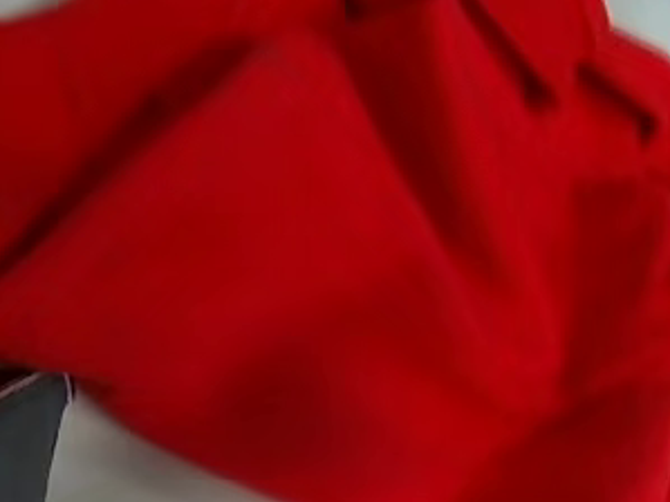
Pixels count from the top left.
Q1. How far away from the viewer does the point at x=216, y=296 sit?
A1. 4.3 in

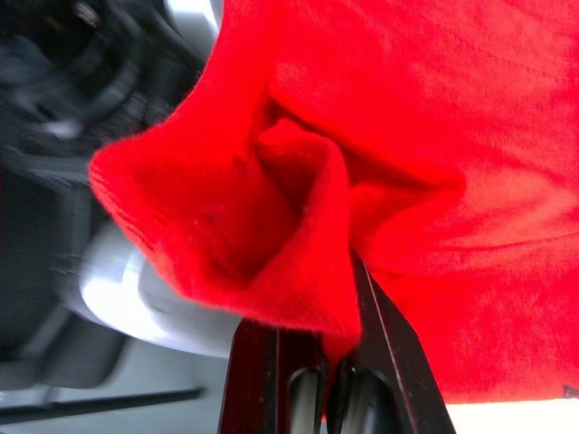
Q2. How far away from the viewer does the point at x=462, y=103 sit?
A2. 3.5 in

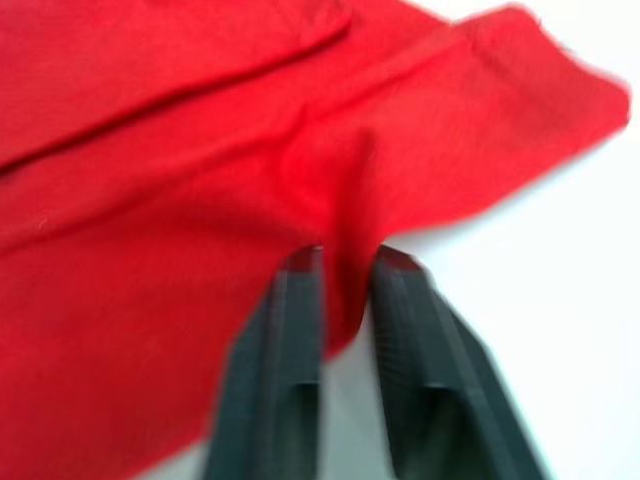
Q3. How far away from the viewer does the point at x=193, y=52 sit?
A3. 5.4 in

